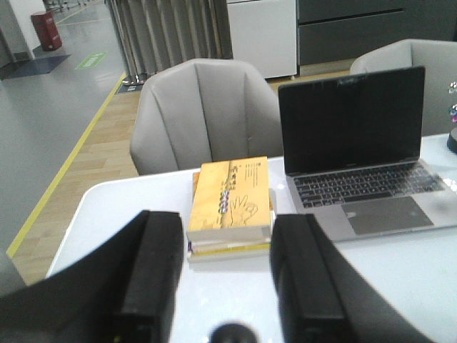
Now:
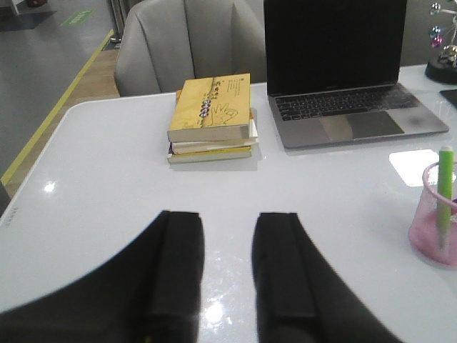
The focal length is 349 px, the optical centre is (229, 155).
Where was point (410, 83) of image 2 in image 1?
[433, 159]
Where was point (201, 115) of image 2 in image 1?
[220, 211]
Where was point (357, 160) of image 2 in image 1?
[386, 260]
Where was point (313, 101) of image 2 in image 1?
[333, 182]
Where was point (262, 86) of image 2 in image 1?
[279, 161]
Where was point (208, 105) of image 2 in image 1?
[226, 197]
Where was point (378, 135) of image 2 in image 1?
[406, 228]
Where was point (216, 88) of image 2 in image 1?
[234, 176]
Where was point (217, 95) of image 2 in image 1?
[235, 184]
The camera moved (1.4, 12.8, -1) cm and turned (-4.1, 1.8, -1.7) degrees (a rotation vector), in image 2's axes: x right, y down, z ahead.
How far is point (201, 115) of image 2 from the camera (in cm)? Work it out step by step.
In image 1: (220, 211)
Lens distortion: small
Corrected for the turn = (220, 211) rotated by (4.1, -1.8, 1.7) degrees = (208, 185)
Shift in y = 185 - 115 = 70 px
Pixels from centre = 185 - 155 = 30 px
Depth = (focal length * move down - pixels from centre * move ahead) / shift = (349 * 12.8 - 30 * (-1)) / 70 = (4467.2 - (-30)) / 70 = 4497.2 / 70 = 64.2 cm
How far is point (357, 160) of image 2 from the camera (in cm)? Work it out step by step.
In image 1: (386, 260)
Lens distortion: small
Corrected for the turn = (386, 260) rotated by (4.1, -1.8, 1.7) degrees = (367, 236)
Shift in y = 236 - 160 = 76 px
Pixels from centre = 236 - 155 = 81 px
Depth = (focal length * move down - pixels from centre * move ahead) / shift = (349 * 12.8 - 81 * (-1)) / 76 = (4467.2 - (-81)) / 76 = 4548.2 / 76 = 59.8 cm
